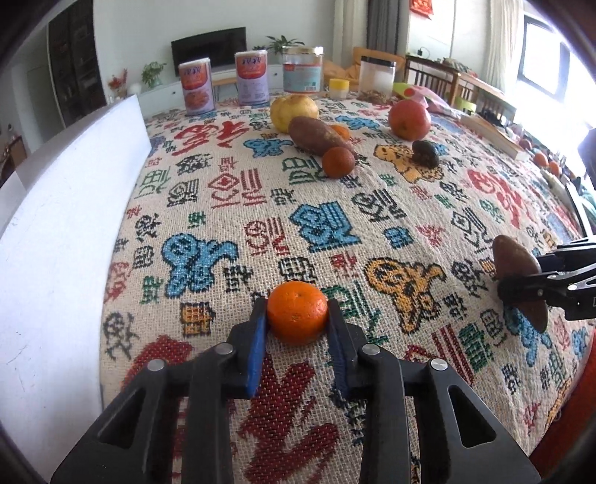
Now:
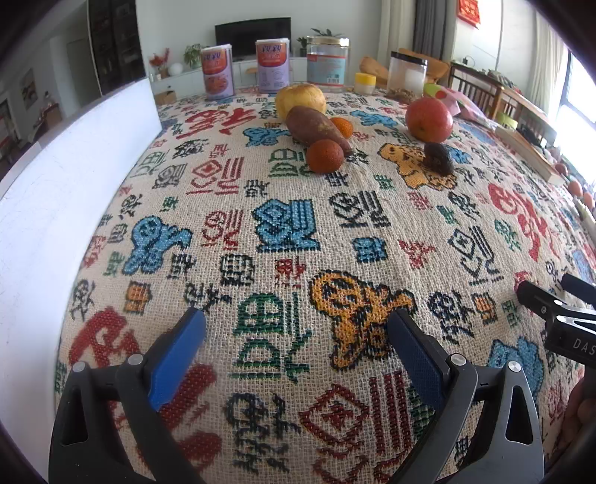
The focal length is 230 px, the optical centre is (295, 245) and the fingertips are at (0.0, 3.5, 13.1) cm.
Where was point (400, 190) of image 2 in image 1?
[403, 185]
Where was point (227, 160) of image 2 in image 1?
[240, 172]
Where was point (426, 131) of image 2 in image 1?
[408, 130]
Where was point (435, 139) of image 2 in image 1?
[417, 136]
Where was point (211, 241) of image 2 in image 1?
[260, 250]
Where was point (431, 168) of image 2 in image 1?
[420, 163]
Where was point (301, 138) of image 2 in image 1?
[308, 147]
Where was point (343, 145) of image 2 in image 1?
[352, 151]
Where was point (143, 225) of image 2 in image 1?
[173, 244]
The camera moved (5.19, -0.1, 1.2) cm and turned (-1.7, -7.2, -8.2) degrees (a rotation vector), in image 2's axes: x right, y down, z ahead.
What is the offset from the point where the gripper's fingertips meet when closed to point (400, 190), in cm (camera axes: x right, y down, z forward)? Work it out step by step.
Match in image 1: (403, 185)
Lens distortion: too large to triangulate
Depth ≈ 17.8 cm
Right of the camera ≈ 9.0 cm
Down from the camera ≈ -4.7 cm
From the fingertips = (right, down, depth) − fingertips = (9.0, -4.7, 17.8) − (0.0, 3.5, 13.1) = (9.0, -8.2, 4.7) cm
Would the fingertips close on that exact spot? no
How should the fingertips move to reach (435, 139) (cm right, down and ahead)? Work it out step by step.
Match in image 1: (417, 136)
Lens distortion: large, but it mostly cancels out here
With the camera's turn undone = (417, 136) rotated by (1.7, 7.2, 8.2) degrees = (476, 140)
Disparity in x = 476 − 435 = 41 px
Pixels from centre = 476 − 295 = 181 px
Depth = (focal length × move right − pixels from centre × move ahead) / disparity = (230 × 5.19 − 181 × 1.2) / 41 = (1193.7 − 217.2) / 41 = 976.5 / 41 = 23.8 cm
Right of the camera ≈ 18.6 cm
Down from the camera ≈ -14.1 cm
From the fingertips = (right, down, depth) − fingertips = (18.6, -14.1, 23.8) − (0.0, 3.5, 13.1) = (18.6, -17.6, 10.7) cm
Would the fingertips close on that exact spot? no
